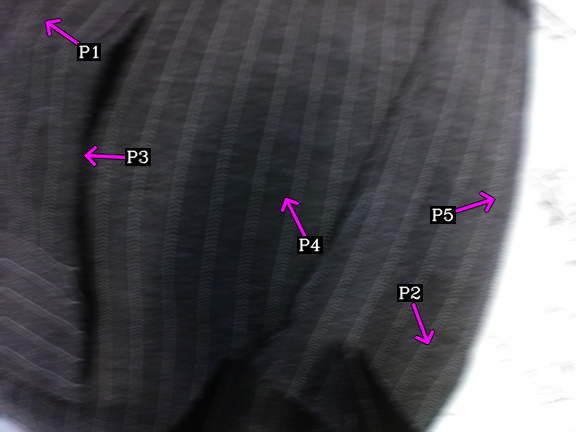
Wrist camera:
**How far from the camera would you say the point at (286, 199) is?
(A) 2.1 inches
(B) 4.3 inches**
(B) 4.3 inches

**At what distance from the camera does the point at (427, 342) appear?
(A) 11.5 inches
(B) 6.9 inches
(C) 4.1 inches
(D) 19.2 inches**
(C) 4.1 inches

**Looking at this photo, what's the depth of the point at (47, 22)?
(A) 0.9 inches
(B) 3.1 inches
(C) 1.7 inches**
(B) 3.1 inches

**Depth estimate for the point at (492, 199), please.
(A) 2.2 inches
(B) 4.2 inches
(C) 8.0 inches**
(B) 4.2 inches

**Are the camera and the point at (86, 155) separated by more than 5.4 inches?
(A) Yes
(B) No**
(B) No

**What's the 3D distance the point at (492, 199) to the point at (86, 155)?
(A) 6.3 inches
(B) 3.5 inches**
(A) 6.3 inches

